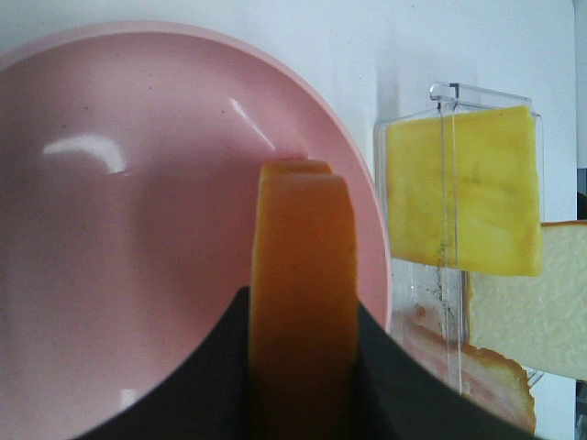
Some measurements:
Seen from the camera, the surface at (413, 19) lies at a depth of 30 centimetres.
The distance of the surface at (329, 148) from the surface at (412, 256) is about 9 centimetres.
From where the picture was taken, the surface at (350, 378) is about 8 centimetres away.
